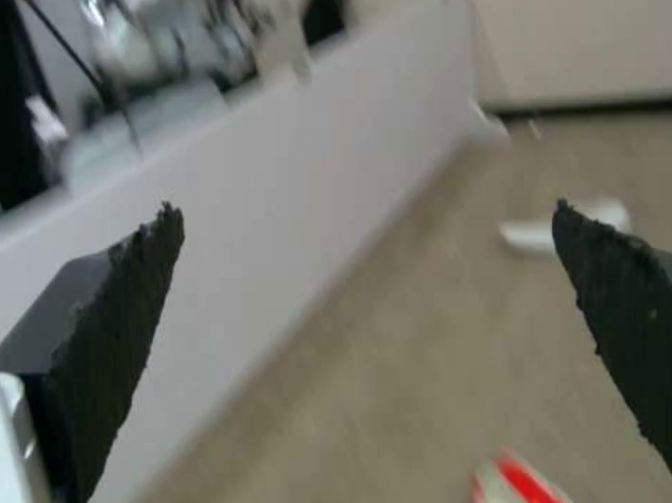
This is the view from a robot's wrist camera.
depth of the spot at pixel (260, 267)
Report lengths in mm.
952 mm
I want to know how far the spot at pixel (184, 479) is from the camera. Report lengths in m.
0.812 m
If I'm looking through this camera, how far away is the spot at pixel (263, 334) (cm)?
97.0 cm
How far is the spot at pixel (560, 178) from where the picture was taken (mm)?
1225 mm
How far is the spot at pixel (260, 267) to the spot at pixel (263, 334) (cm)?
10.9 cm
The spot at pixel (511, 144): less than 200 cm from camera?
yep
